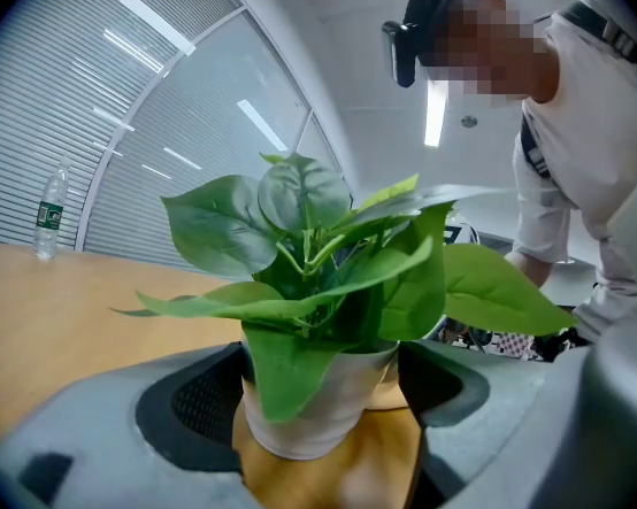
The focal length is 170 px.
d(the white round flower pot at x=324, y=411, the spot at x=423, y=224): 5 inches.
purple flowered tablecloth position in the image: Purple flowered tablecloth not found.
